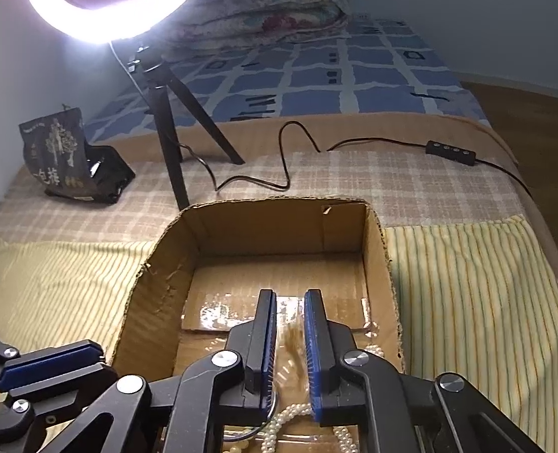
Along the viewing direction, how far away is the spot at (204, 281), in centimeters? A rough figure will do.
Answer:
27 centimeters
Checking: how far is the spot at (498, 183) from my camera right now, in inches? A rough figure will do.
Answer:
12 inches
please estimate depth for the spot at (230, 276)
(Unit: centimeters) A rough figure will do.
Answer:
27 centimeters
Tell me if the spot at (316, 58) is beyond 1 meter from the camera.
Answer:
no
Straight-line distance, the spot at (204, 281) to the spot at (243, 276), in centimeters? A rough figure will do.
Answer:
4 centimeters
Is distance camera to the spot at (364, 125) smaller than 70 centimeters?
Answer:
yes
